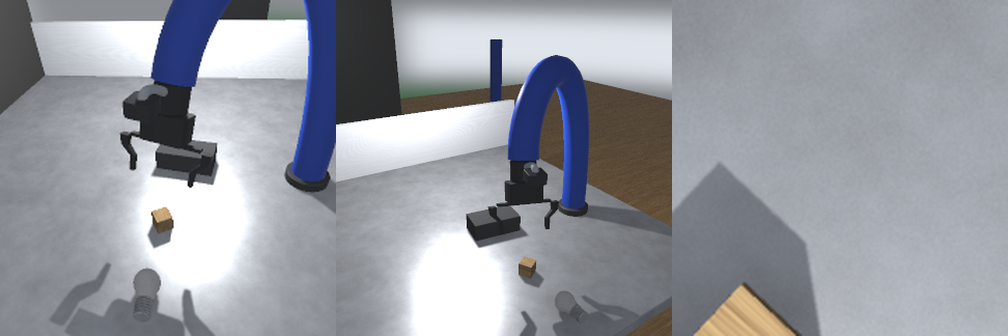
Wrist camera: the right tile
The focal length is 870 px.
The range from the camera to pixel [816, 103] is 25.0 centimeters.
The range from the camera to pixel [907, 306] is 24.6 centimeters.
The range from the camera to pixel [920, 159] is 25.1 centimeters.
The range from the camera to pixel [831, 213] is 24.7 centimeters.
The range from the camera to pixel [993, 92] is 25.5 centimeters.
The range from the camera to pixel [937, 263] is 24.8 centimeters.
